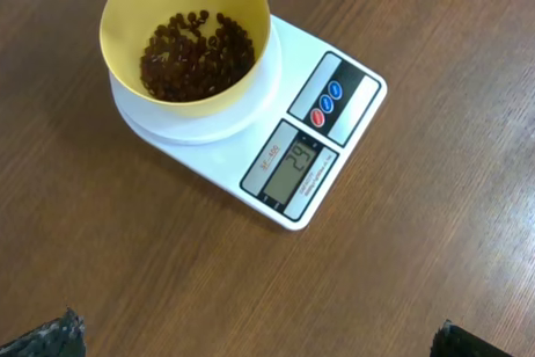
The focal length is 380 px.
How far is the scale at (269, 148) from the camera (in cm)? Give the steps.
Actual span ≈ 15.2 cm
Opposite edges: (196, 171), (287, 23)
Apparent span = √((287 − 196)² + (171 − 23)²) = 174 px
Distance from the camera = focal length × actual span / apparent span = 380 × 15.2 / 174 = 33.2 cm
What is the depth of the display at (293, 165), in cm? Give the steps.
Actual span ≈ 5.0 cm
Opposite edges: (273, 198), (306, 146)
Apparent span = √((306 − 273)² + (198 − 146)²) = 62 px
Distance from the camera = focal length × actual span / apparent span = 380 × 5.0 / 62 = 30.6 cm
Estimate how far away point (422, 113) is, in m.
0.328
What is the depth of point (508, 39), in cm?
33.9
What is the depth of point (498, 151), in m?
0.318
